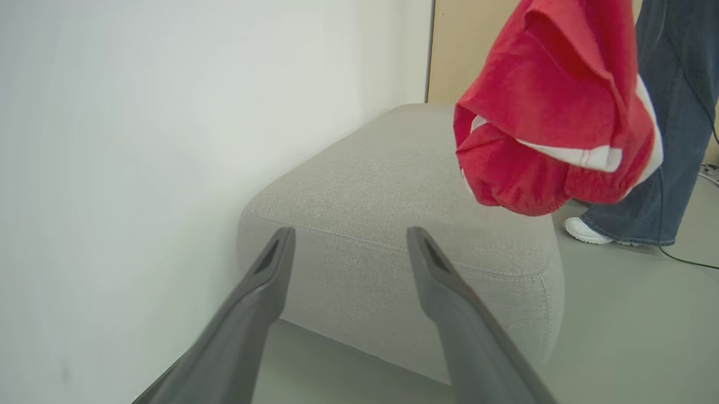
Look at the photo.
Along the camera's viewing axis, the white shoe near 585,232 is 877 mm out.
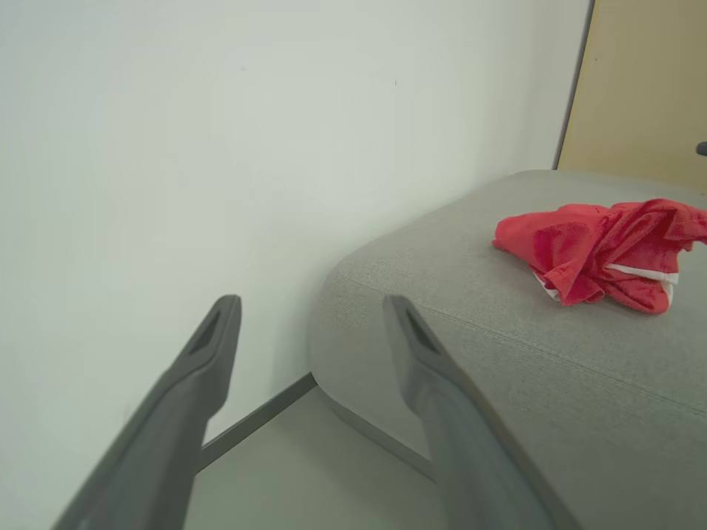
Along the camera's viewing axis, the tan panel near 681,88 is 1322 mm out.
